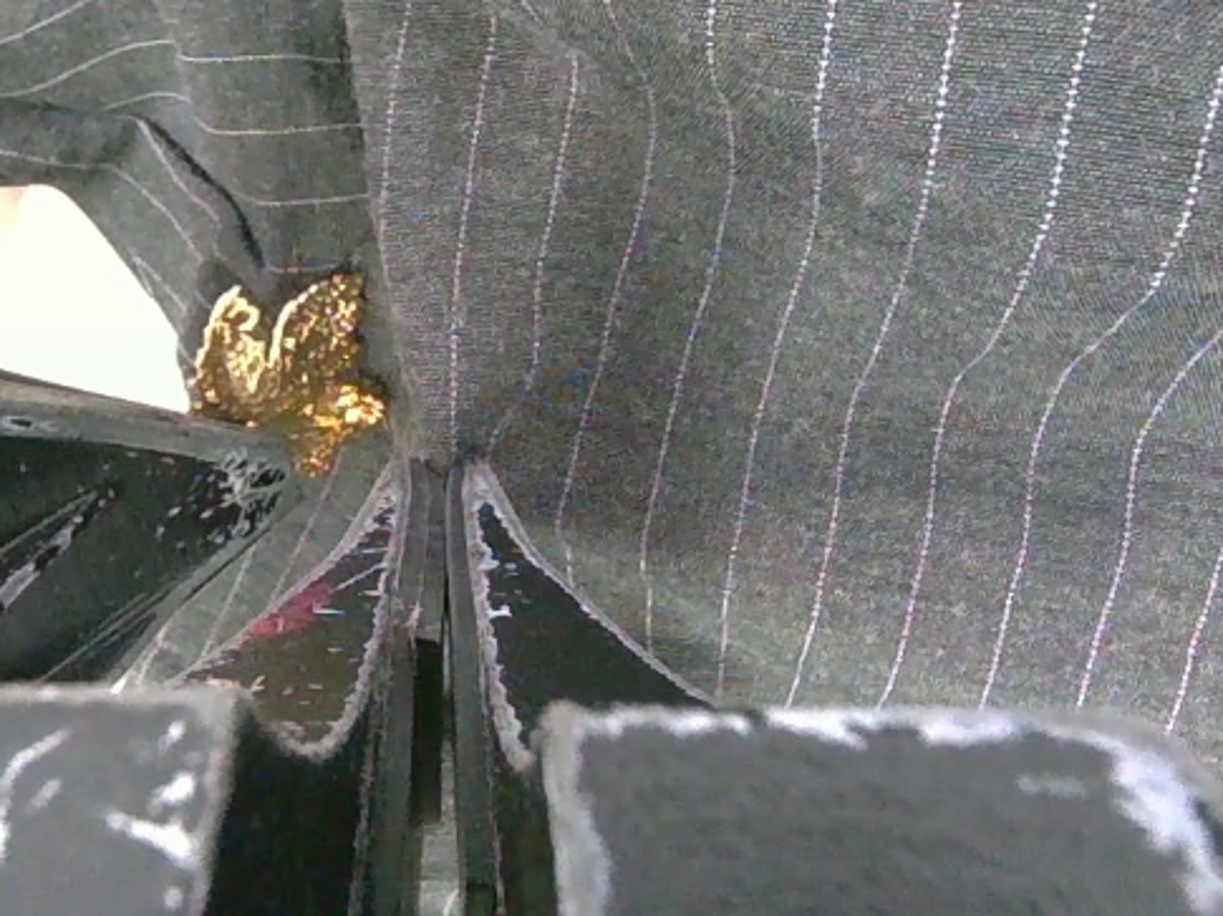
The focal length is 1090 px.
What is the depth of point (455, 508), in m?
0.12
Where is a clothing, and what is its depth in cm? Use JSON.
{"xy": [883, 94], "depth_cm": 11.3}
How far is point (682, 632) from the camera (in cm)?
15.4
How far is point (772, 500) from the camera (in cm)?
14.6
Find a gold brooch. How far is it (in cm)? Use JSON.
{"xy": [281, 384], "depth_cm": 17.6}
